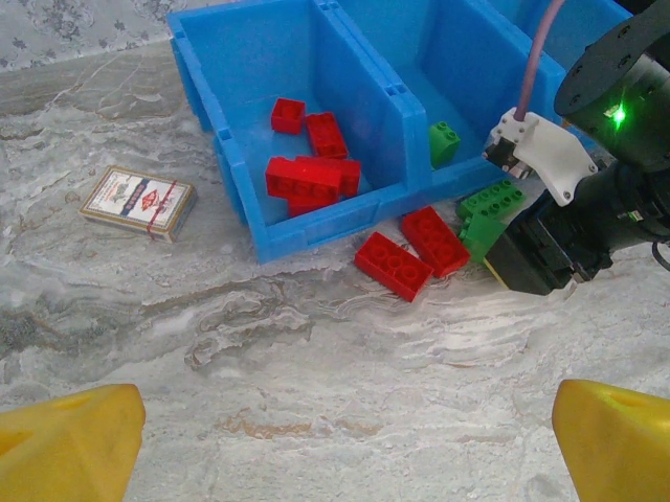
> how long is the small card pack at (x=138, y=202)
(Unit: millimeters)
My estimate is 91 millimeters.
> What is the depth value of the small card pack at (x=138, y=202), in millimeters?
Approximately 380 millimeters.
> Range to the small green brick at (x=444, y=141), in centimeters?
That's 43 centimeters.
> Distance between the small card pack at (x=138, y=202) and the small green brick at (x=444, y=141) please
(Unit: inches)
They're about 12 inches apart.
